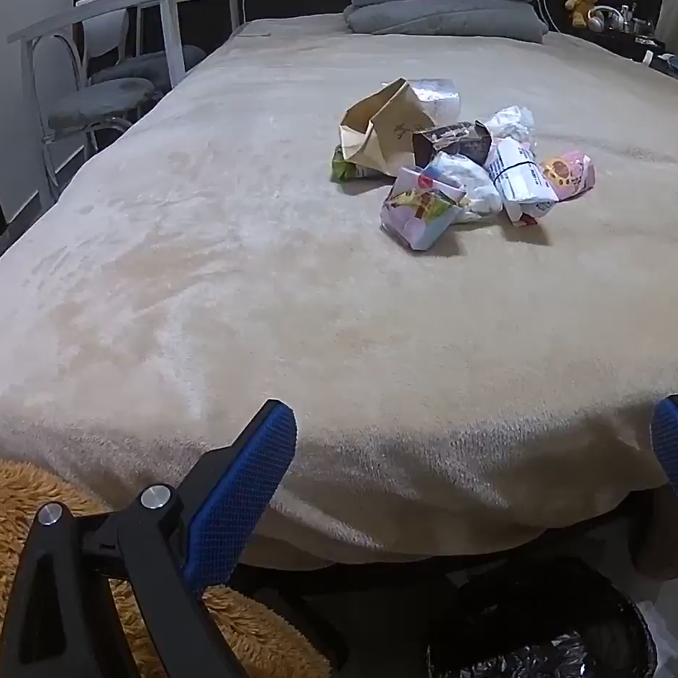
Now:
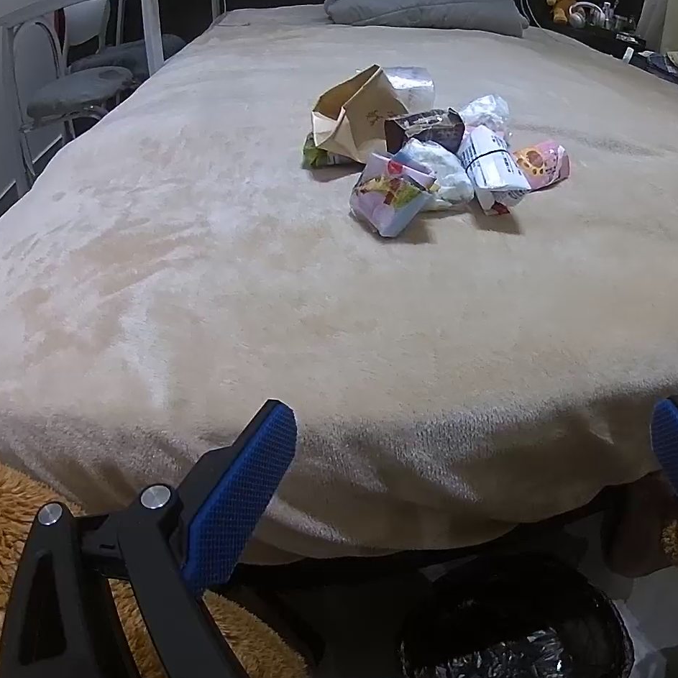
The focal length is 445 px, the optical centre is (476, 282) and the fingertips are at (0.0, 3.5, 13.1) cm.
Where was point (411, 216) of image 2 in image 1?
[441, 229]
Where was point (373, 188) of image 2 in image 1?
[404, 202]
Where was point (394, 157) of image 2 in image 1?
[424, 171]
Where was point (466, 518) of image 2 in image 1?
[493, 524]
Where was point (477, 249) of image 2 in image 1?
[506, 261]
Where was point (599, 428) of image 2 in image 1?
[627, 435]
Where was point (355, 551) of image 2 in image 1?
[386, 557]
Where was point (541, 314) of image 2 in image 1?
[571, 325]
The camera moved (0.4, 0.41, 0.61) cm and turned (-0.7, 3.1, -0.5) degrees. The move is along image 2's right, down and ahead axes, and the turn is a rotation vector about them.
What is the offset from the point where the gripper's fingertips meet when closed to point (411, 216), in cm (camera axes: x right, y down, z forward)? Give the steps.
Same point in image 1: (441, 229)
Lens distortion: small
Corrected for the turn = (441, 229) rotated by (0.7, -3.1, 0.5) degrees = (417, 223)
Shift in y = 223 - 216 = 7 px, too small to triangulate
Estimated depth ≈ 27.4 cm
Right of the camera = (x - centre x) × depth / focal length = (411 - 476) × 27.4 / 445 = -4.0 cm
Down from the camera = (y - centre y) × depth / focal length = (216 - 282) × 27.4 / 445 = -4.1 cm
Offset = (right, down, depth) - fingertips = (-4.0, -4.1, 27.4) - (0.0, 3.5, 13.1) = (-4.0, -7.6, 14.3) cm
Between the fingers? no
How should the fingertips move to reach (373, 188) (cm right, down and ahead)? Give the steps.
Same point in image 1: (404, 202)
Lens distortion: small
Corrected for the turn = (404, 202) rotated by (0.7, -3.1, 0.5) degrees = (380, 195)
Shift in x = 380 - 373 = 7 px, too small to triangulate
Estimated depth ≈ 27.2 cm
Right of the camera ≈ -6.5 cm
Down from the camera ≈ -6.0 cm
Offset = (right, down, depth) - fingertips = (-6.5, -6.0, 27.2) - (0.0, 3.5, 13.1) = (-6.5, -9.5, 14.1) cm
Between the fingers? no
